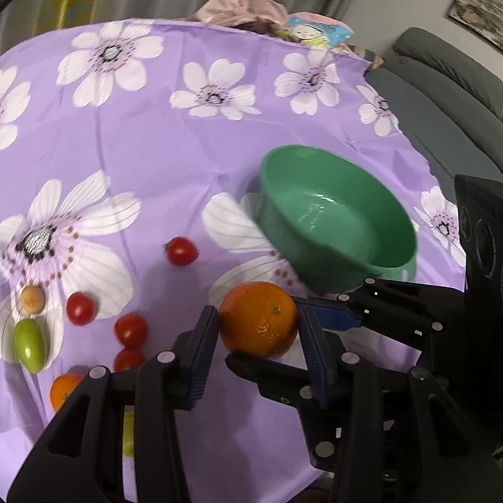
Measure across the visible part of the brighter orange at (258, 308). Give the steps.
Physical size: about 3.8 cm
Endpoints: (258, 281), (258, 355)
Size in the image = 355 - 281 = 74 px
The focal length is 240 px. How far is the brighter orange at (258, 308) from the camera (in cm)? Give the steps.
Distance from the camera = focal length * physical size / size in the image = 240 * 3.8 / 74 = 12.3 cm
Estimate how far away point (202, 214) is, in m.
0.246
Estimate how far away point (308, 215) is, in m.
0.329
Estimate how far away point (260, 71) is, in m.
0.520
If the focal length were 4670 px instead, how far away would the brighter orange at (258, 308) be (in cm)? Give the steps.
Distance from the camera = focal length * physical size / size in the image = 4670 * 3.8 / 74 = 239.8 cm
